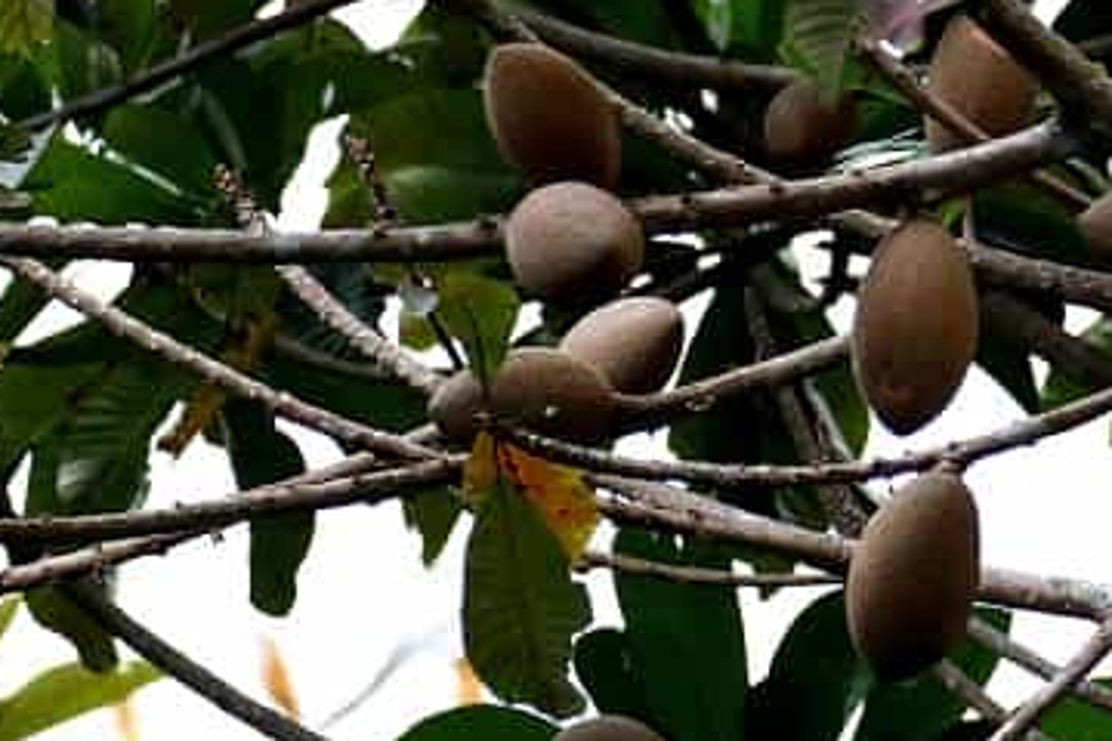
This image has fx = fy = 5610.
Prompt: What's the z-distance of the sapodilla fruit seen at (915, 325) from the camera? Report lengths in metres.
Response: Somewhere near 3.672 m.

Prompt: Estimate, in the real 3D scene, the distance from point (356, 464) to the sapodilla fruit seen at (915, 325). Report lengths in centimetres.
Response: I'd say 64.6 cm.

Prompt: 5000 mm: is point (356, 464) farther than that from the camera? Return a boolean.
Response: False

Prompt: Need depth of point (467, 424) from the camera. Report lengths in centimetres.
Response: Approximately 398.0 cm.

